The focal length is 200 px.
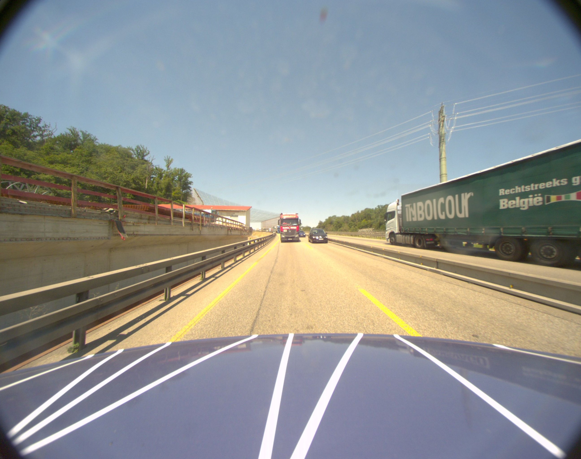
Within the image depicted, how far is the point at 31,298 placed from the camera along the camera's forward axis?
717cm

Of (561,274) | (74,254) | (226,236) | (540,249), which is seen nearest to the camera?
(561,274)

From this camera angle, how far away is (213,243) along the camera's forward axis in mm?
26241

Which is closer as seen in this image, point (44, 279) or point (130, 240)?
point (44, 279)

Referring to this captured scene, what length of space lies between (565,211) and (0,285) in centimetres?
1806

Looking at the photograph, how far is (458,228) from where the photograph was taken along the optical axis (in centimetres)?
1081

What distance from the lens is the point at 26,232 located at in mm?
6232

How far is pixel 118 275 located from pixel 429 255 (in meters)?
17.4

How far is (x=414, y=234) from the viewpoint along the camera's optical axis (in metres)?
16.4

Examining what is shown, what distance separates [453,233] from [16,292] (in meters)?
18.6

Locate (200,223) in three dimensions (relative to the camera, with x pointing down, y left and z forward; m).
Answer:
(-0.78, 8.37, 18.70)

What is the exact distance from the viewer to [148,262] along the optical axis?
44.5ft

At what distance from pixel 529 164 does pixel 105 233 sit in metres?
17.2

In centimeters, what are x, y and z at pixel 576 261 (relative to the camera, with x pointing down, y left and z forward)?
(92, -894, 641)

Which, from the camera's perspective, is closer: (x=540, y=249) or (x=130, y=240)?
(x=540, y=249)

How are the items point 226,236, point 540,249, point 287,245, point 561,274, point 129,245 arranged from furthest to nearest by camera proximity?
point 226,236, point 287,245, point 129,245, point 540,249, point 561,274

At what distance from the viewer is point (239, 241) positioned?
141 ft

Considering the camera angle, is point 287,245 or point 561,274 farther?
point 287,245

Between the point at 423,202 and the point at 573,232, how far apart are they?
7.41 m

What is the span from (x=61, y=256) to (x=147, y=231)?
154 inches

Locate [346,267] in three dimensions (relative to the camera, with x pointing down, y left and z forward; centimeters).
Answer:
(155, -237, 885)

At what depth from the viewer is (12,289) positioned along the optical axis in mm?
6667

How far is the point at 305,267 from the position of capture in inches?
367
